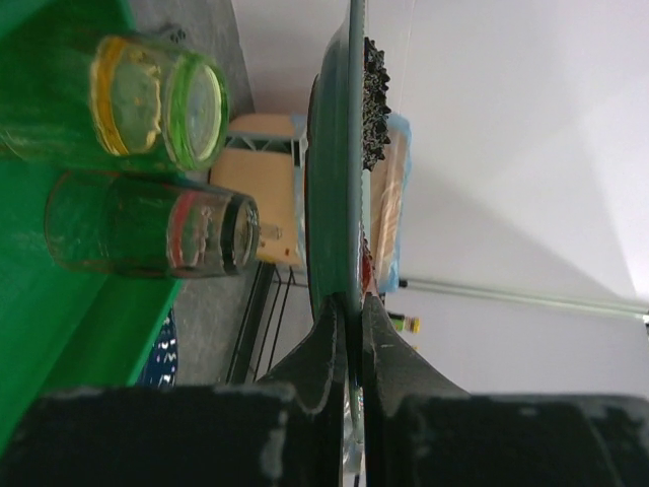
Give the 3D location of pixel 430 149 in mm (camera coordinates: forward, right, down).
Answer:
(738, 183, -161)

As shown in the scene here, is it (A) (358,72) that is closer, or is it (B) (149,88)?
(A) (358,72)

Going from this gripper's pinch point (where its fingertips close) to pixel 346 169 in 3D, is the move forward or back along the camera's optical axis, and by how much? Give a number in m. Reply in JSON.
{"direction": "back", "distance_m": 0.025}

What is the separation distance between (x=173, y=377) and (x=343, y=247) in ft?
1.390

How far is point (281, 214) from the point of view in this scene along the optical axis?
557 millimetres

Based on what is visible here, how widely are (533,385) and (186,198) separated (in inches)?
37.06

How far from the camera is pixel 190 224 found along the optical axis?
308 mm

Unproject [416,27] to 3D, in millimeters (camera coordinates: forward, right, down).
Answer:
(563, 121, -284)

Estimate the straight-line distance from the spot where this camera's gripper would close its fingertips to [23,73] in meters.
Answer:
0.190

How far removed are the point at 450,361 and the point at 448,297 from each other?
1055 millimetres

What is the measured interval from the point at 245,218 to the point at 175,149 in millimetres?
104

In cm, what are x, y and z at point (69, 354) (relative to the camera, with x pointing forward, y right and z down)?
(34.2, -19.0, 8.3)

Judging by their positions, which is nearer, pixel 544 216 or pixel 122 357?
pixel 122 357

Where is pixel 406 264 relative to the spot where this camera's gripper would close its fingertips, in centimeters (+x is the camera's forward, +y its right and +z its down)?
(92.3, 19.4, 3.2)

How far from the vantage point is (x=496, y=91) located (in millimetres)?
619

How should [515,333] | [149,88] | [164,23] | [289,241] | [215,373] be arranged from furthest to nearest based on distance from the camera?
[515,333]
[215,373]
[289,241]
[164,23]
[149,88]

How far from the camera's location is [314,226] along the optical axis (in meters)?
0.140

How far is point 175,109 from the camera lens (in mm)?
218

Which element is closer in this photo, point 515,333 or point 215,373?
point 215,373

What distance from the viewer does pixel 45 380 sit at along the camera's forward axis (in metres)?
0.329

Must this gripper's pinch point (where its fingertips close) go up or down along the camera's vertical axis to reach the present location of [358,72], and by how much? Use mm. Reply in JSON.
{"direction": "up", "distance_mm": 68}

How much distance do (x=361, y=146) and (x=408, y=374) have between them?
70 millimetres

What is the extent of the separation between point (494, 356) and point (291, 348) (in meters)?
1.030

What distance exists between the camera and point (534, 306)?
1.046 metres

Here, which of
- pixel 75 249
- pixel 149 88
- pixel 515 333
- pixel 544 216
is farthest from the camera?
pixel 515 333

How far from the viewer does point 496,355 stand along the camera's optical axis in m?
1.007

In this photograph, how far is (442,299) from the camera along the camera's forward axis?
1090 millimetres
